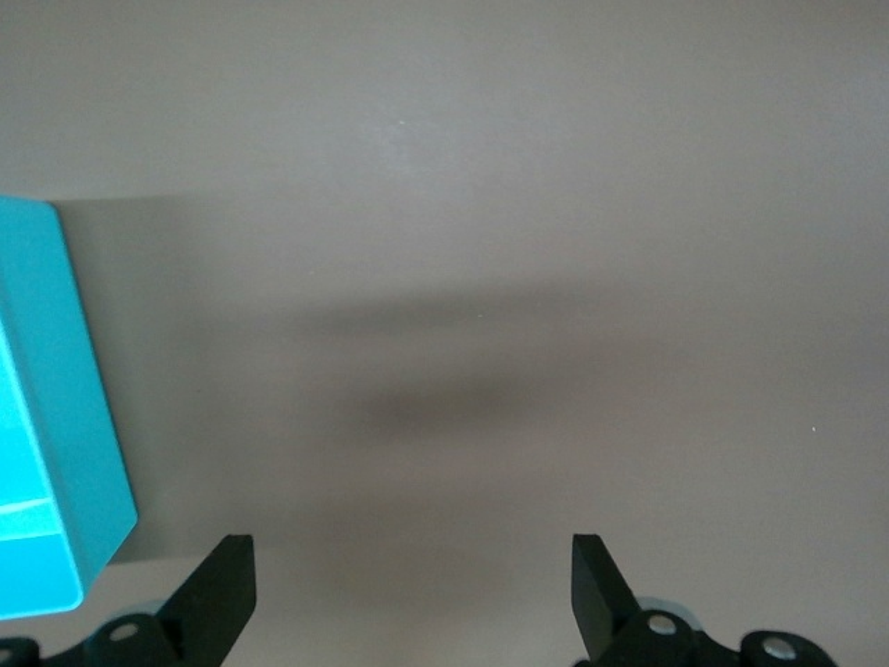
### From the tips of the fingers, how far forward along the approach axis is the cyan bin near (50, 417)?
238 mm from the fingertips.

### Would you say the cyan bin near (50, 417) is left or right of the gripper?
The cyan bin near (50, 417)? left.

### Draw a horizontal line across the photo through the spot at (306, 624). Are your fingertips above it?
Yes.

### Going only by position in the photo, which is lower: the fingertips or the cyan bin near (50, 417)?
The fingertips are lower in the photo.

